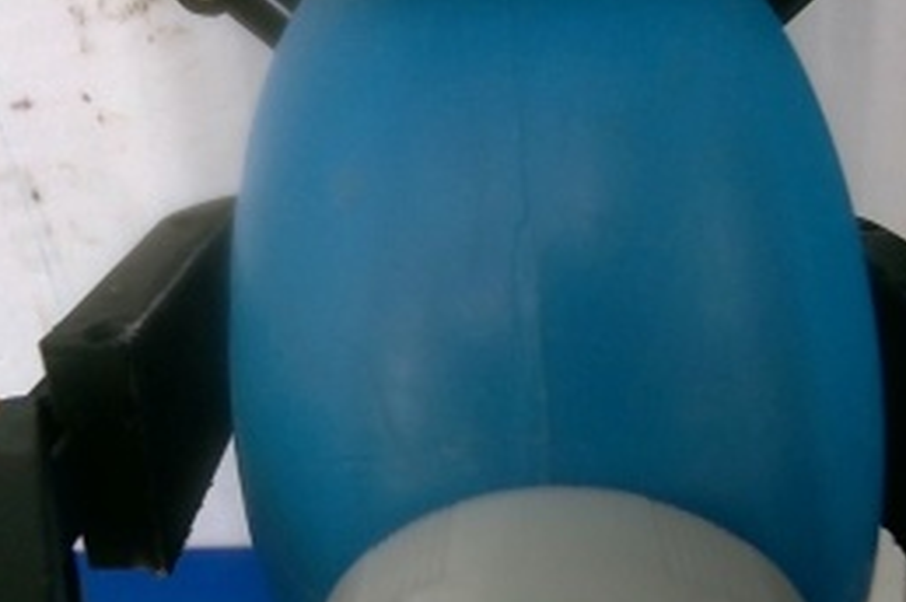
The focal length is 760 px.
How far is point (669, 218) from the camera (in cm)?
6.1
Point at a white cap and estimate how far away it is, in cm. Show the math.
Location: (533, 561)
Edges: (355, 563), (771, 563)
Span in the image = 771 - 355 = 416 px
Physical span ≈ 3.1 cm
Distance = focal length × physical span / span in the image = 760 × 3.1 / 416 = 5.7 cm
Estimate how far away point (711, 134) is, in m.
0.064
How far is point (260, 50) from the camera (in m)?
0.241
